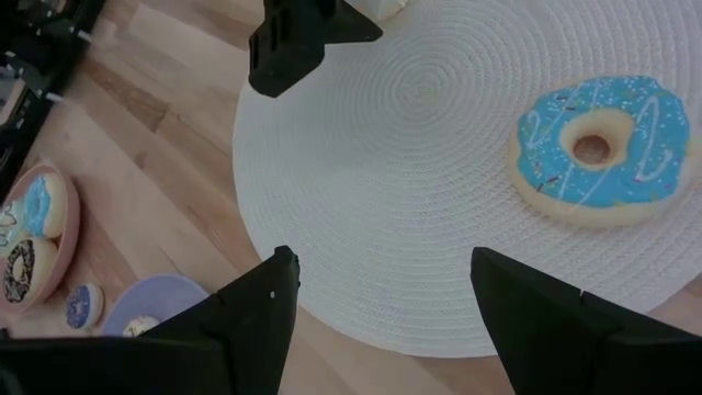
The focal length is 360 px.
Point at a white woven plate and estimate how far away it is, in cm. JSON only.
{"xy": [374, 187], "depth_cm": 26.4}
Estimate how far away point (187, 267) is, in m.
0.343
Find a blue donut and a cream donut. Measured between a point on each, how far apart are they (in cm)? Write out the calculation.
Blue donut: at (637, 181), depth ≈ 16.5 cm
Cream donut: at (603, 160), depth ≈ 18.1 cm
Difference in the image plane ≈ 1.2 cm
Depth difference = 18.1 − 16.5 = 1.6 cm
Straight-line distance = √(difference in the image plane² + depth difference²) = √(1.2² + 1.6²) = 2.0 cm
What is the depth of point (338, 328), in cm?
25.4
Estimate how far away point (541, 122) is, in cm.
19.1
